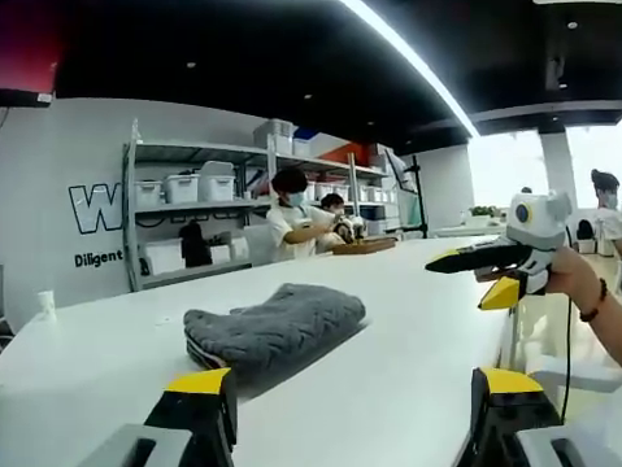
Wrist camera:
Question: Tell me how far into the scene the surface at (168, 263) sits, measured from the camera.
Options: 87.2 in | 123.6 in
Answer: 87.2 in

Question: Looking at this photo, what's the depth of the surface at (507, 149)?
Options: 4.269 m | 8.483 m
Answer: 4.269 m

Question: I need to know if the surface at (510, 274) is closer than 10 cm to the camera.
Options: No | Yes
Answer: No

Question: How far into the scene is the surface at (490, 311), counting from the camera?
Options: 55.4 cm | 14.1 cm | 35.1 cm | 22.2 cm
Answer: 35.1 cm

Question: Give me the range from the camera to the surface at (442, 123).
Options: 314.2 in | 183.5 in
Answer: 183.5 in

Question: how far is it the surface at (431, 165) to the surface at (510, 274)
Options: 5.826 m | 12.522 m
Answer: 5.826 m

